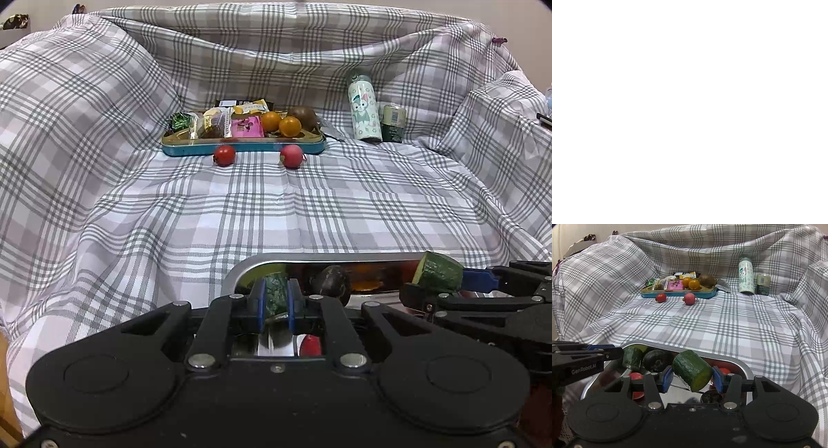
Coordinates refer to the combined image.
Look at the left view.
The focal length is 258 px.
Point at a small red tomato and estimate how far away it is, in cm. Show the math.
Pixel: (224, 155)
Edges: (213, 155), (235, 155)
Size in pixels = 235 - 213 = 22 px
Real size ≈ 3.5 cm
Depth = focal length × real size / size in pixels = 258 × 3.5 / 22 = 41.0 cm
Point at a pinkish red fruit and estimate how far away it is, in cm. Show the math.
Pixel: (291, 156)
Edges: (279, 157), (304, 157)
Size in pixels = 304 - 279 = 25 px
Real size ≈ 3.9 cm
Depth = focal length × real size / size in pixels = 258 × 3.9 / 25 = 40.2 cm
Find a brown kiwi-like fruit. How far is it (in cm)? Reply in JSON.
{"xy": [304, 117], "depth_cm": 45.9}
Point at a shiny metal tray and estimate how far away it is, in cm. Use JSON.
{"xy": [242, 272], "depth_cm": 21.4}
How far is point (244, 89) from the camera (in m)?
0.56
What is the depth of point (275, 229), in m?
0.28
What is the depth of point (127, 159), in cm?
37.7
